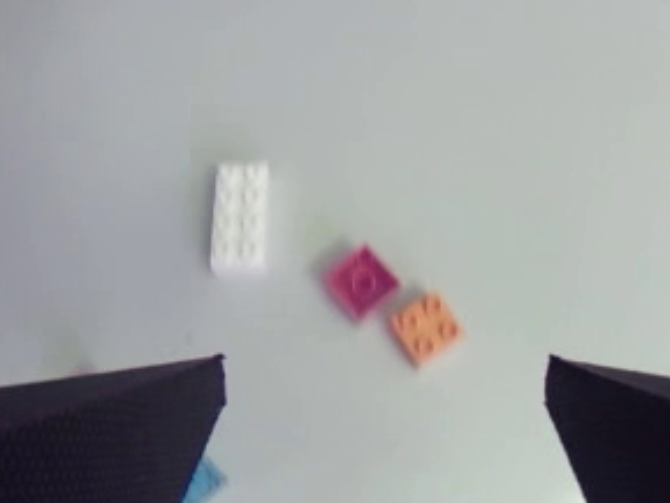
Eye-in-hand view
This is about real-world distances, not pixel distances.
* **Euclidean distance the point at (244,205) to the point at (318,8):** 17.7 cm
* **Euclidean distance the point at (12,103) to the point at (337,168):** 27.5 cm
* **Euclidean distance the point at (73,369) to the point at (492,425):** 25.5 cm
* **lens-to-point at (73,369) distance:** 29.6 cm
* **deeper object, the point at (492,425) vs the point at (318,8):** the point at (318,8)
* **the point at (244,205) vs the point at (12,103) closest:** the point at (244,205)
